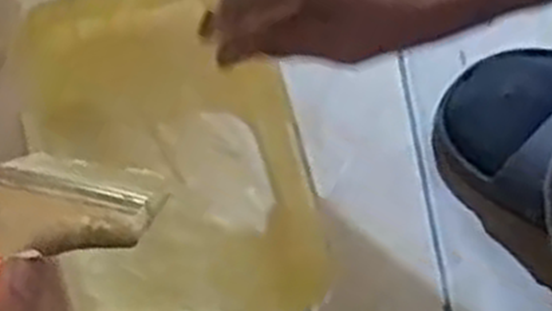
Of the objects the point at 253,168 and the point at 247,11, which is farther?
the point at 253,168

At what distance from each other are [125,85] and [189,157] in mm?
58

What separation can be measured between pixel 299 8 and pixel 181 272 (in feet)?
0.694

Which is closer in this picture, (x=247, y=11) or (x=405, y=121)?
(x=247, y=11)

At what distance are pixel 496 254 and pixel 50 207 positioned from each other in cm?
32.5

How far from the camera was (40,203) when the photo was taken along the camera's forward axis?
0.368 meters

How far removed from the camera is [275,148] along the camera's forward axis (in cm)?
58.6

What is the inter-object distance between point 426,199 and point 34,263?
35.9 centimetres

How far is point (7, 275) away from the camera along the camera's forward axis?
281mm

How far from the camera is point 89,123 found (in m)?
0.582

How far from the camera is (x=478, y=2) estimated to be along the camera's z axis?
389 mm

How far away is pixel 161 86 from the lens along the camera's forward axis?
584 mm

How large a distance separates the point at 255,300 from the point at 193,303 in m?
0.036

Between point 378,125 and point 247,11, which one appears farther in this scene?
point 378,125

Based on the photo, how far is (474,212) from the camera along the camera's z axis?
611 mm

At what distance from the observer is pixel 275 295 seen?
1.907 ft

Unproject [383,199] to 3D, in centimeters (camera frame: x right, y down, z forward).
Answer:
(6.4, 2.6, 60.4)

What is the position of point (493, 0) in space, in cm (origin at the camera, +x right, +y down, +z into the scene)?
(8.4, -6.0, 38.7)

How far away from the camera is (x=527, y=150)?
0.561 m

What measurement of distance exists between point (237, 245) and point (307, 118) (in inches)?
3.43

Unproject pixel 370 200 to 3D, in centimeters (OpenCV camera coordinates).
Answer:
(5.6, 2.7, 60.2)
